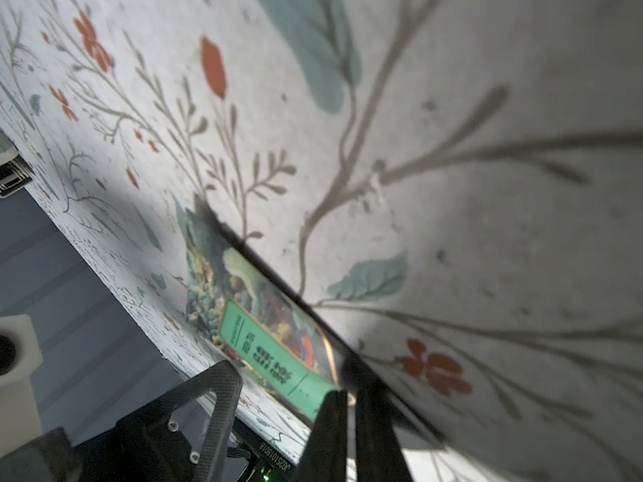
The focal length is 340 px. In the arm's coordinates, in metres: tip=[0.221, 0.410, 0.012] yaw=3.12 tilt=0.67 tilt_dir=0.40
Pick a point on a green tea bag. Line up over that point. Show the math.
Green tea bag: pixel (260, 337)
Going straight down, the gripper lands at: (358, 405)
Gap right in the image ≈ -0.037 m
Gap up in the image ≈ 0.001 m
Image right, in the arm's axes = (cos(yaw), sin(yaw)) = (cos(3.12), sin(3.12)) = (-1.000, 0.022)
Image up, in the arm's axes = (-sin(yaw), cos(yaw)) = (-0.022, -1.000)
Move = gap right × image right + gap up × image up = -0.037 × (-1.000, 0.022) + 0.001 × (-0.022, -1.000) = (0.037, -0.002) m
Target = tip + move = (0.221, 0.410) + (0.037, -0.002) = (0.258, 0.408) m
Length of the move = √(0.037² + (-0.002)²) = 0.037 m
Lined up before moving (within 0.02 m)? 0.037 ≥ 0.02, so no
